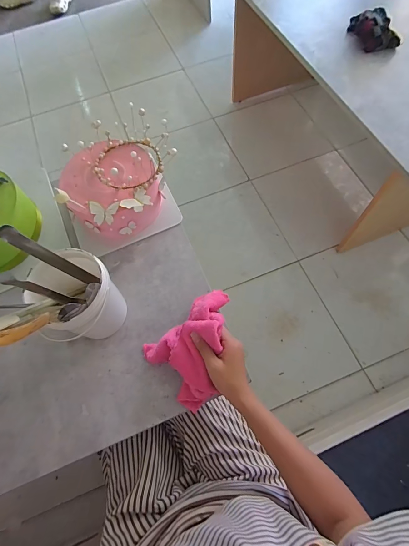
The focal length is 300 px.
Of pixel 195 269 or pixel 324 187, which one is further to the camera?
pixel 324 187

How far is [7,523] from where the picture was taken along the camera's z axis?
2.547 feet

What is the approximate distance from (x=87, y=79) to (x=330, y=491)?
193.1 cm

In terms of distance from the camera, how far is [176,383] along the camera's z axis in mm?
476

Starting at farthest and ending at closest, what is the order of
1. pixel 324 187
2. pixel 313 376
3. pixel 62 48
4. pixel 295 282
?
pixel 62 48 > pixel 324 187 > pixel 295 282 > pixel 313 376

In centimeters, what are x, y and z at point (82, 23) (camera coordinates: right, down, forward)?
(-71.1, -144.6, 172.3)

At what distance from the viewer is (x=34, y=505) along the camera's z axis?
0.805 metres

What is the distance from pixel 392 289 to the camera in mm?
1005

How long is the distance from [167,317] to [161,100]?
1268 mm

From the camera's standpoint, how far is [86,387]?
48.8cm

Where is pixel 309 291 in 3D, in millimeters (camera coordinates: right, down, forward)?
(363, 64, 1025)

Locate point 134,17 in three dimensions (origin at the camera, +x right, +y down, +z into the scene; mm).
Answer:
(-385, -1409, 1637)

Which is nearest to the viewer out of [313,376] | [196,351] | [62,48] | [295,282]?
[196,351]

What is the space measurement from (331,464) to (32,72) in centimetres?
210.7

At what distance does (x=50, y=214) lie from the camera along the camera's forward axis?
0.626 m

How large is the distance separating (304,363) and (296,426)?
181 millimetres

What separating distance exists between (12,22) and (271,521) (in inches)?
105.86

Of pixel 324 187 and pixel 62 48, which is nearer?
pixel 324 187

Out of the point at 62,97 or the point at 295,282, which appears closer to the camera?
the point at 295,282

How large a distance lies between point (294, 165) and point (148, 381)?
3.796ft

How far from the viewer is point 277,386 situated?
0.908m

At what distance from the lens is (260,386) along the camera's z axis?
2.997 ft

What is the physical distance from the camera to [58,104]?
154.1 centimetres
